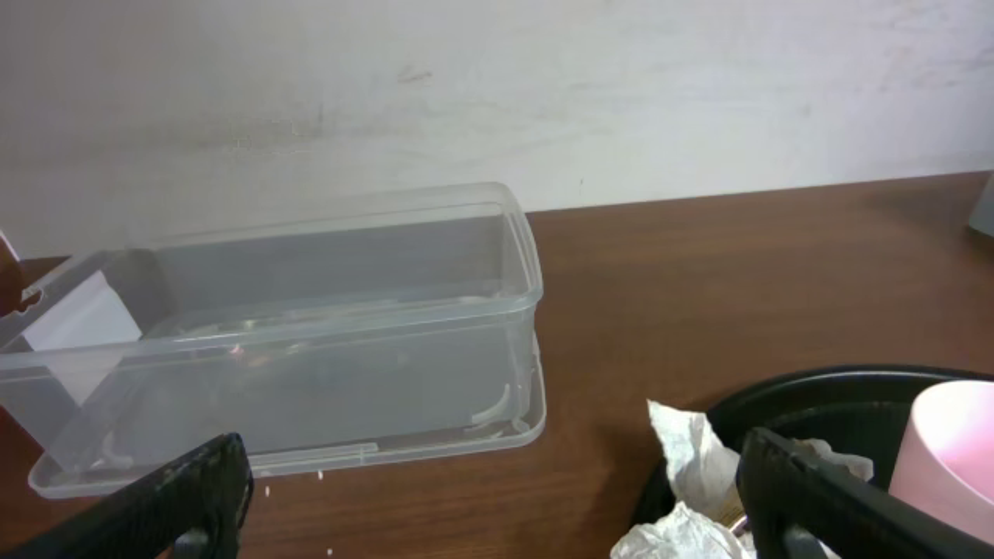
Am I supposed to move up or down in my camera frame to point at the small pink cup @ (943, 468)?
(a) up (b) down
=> (b) down
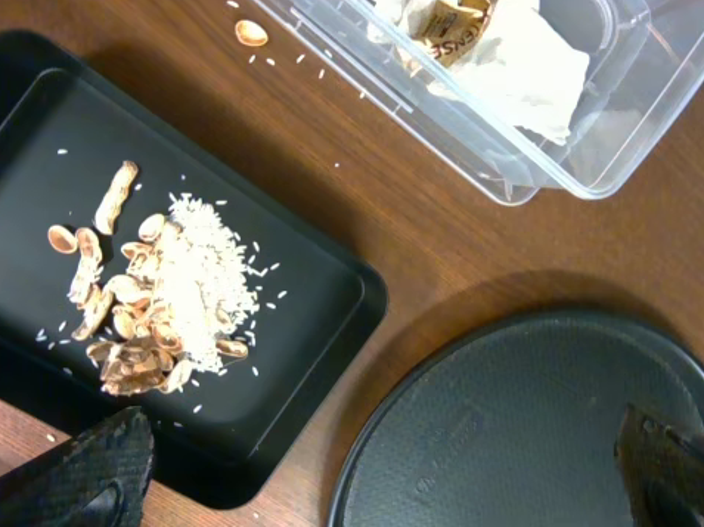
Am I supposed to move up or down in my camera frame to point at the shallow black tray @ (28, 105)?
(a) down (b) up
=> (b) up
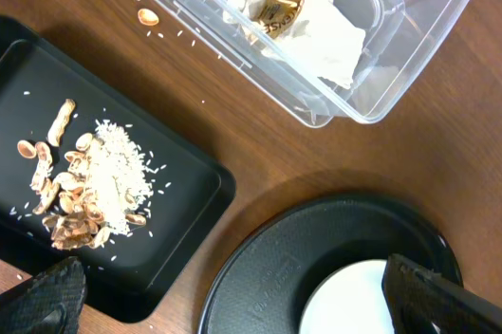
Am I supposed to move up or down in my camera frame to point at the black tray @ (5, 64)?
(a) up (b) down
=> (a) up
